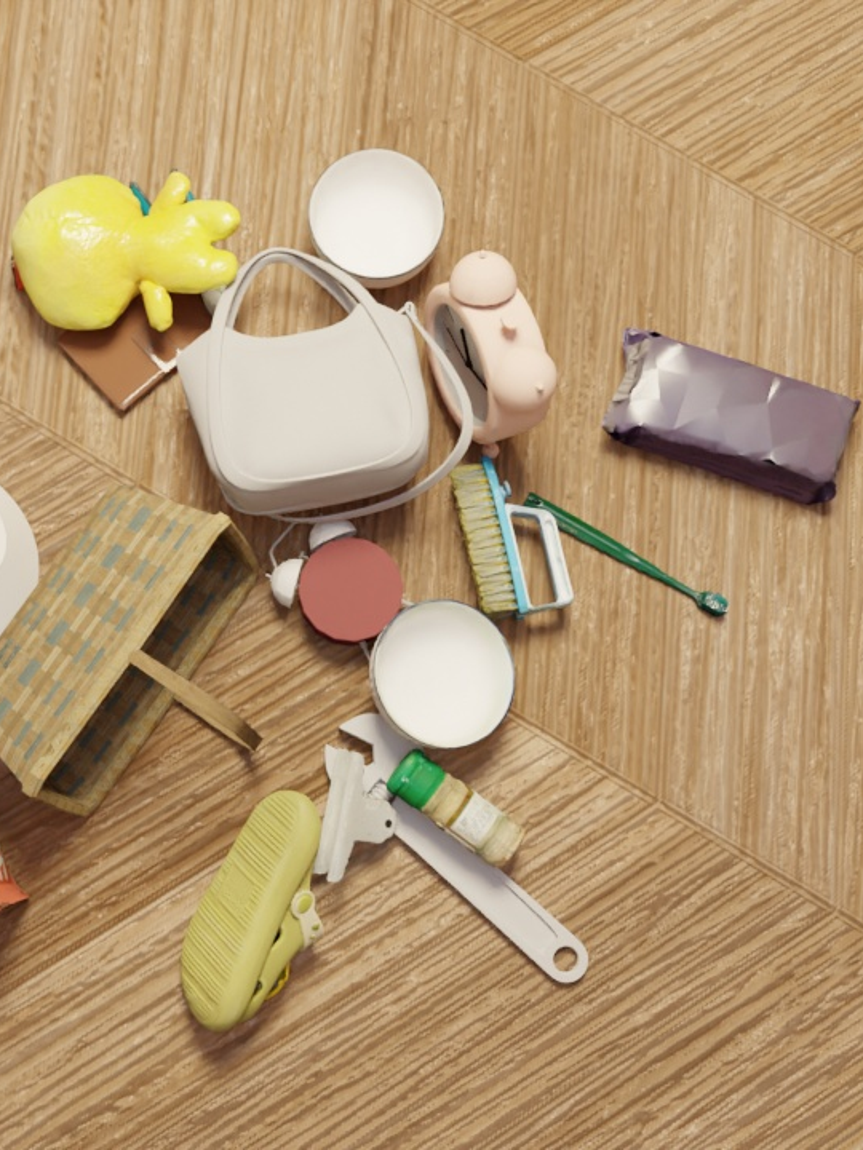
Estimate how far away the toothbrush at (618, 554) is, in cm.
121.3
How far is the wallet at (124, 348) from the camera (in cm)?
123.0
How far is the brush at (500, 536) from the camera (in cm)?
119.2
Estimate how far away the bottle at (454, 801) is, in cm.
114.5
